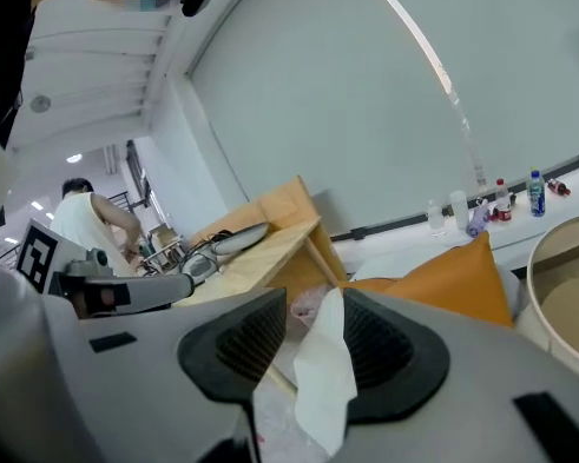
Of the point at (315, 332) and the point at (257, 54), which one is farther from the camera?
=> From the camera's viewpoint, the farther of the point at (257, 54) and the point at (315, 332) is the point at (257, 54).
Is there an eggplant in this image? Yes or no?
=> No
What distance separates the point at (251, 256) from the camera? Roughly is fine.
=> From the viewpoint of this photo, the point at (251, 256) is 95 cm away.
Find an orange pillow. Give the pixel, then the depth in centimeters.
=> (449, 279), 37 cm
